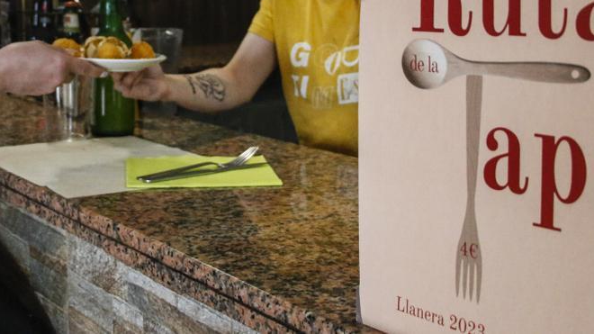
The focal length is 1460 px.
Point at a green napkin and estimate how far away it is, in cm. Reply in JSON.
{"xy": [198, 181], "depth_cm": 197.9}
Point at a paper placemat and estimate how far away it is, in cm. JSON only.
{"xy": [76, 162], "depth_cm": 211.9}
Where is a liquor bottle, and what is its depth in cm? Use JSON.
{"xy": [103, 88], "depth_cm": 235.7}
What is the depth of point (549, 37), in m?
1.307
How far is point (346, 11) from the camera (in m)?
2.580
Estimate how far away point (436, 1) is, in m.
1.363
